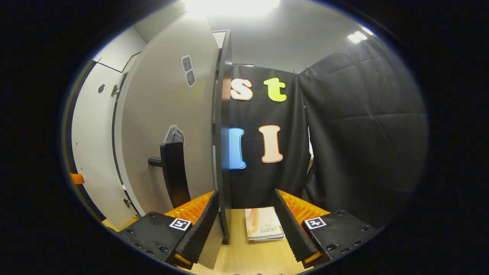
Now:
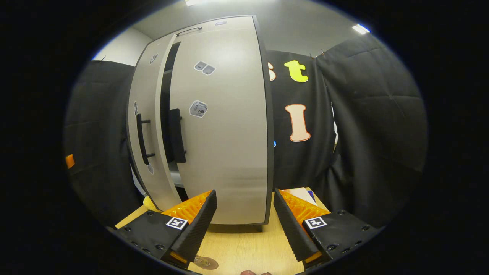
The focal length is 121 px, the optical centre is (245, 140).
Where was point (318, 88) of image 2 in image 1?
[296, 107]
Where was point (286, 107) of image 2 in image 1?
[260, 128]
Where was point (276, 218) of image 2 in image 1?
[241, 233]
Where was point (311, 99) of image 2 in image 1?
[287, 119]
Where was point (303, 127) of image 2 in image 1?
[276, 148]
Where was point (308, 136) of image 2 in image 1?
[280, 157]
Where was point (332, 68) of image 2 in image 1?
[312, 86]
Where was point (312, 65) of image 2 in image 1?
[293, 83]
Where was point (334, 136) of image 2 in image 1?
[309, 157]
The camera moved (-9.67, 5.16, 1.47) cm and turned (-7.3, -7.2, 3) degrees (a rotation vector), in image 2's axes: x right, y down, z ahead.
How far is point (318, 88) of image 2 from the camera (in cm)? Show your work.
In image 1: (296, 107)
Lens distortion: too large to triangulate
Estimated depth ≈ 79.1 cm
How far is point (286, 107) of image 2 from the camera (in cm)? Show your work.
In image 1: (260, 128)
Lens distortion: too large to triangulate
Estimated depth ≈ 82.1 cm
